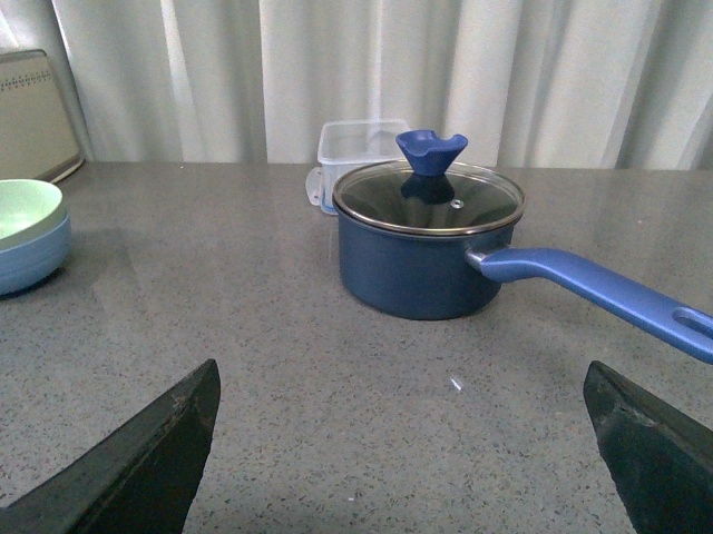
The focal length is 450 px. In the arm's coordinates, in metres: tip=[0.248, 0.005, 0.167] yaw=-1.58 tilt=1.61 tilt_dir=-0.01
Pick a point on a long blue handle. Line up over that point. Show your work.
Long blue handle: pixel (680, 325)
Where the gripper would land: below the picture
Error right in the picture ≈ 0.156 m
Error up in the picture ≈ 0.111 m
Picture right, in the arm's axes = (cos(yaw), sin(yaw)) = (cos(-1.58), sin(-1.58)) = (-0.009, -1.000)
Picture up, in the arm's axes = (-sin(yaw), cos(yaw)) = (1.000, -0.009)
Move = error right × picture right + error up × picture up = 0.156 × (-0.009, -1.000) + 0.111 × (1.000, -0.009) = (0.110, -0.157) m
Goal = tip + move = (0.248, 0.005) + (0.110, -0.157) = (0.358, -0.152) m
Length of the move = √(0.110² + (-0.157)²) = 0.192 m
Lined up before the move (within 0.02 m)? 0.192 ≥ 0.02, so no
